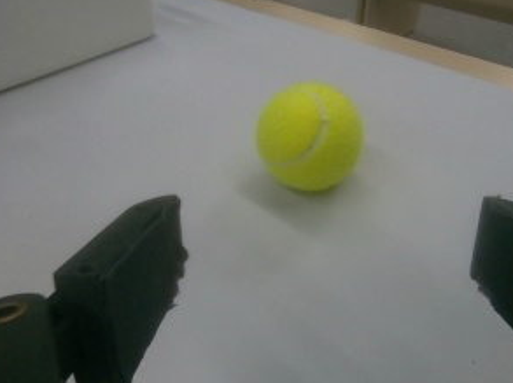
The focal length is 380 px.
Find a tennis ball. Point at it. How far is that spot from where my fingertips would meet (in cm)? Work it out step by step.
Where the fingertips would meet: at (323, 212), depth ≈ 11.2 cm
Tennis ball: at (310, 135), depth ≈ 21.1 cm
Ahead = object depth − fingertip depth = 21.1 − 11.2 = 9.9 cm
Right of the fingertips ≈ 0.1 cm
Down from the fingertips ≈ -3.7 cm
Total distance = √(ahead² + right² + down²) = √(9.9² + 0.1² + (-3.7)²) = 10.6 cm
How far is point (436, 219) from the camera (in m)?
0.239
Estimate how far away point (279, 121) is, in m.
0.216
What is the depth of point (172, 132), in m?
0.303
